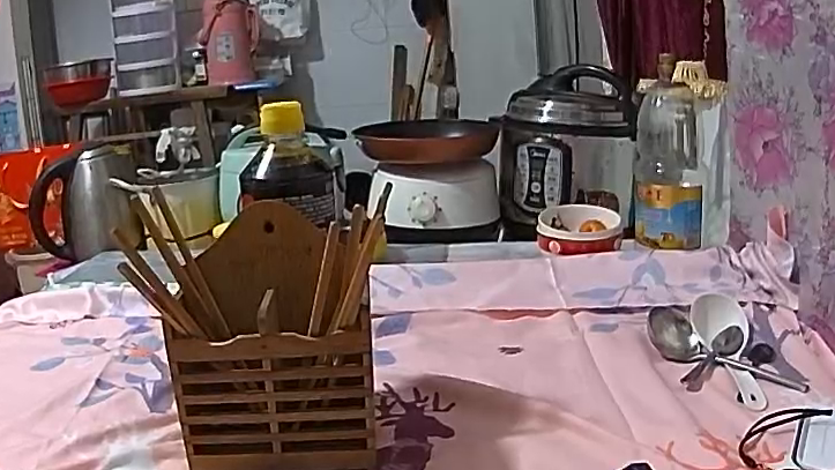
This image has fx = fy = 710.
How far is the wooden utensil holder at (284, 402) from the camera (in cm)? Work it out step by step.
Physical size: about 14.6 cm
Edges: (177, 409), (373, 387)
Apparent size = sqrt((373 - 177)^2 + (409 - 387)^2) = 197 px
Depth = focal length * physical size / apparent size = 710 * 14.6 / 197 = 52.6 cm
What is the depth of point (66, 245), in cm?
135.0
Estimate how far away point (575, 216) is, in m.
0.98
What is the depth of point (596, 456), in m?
0.49
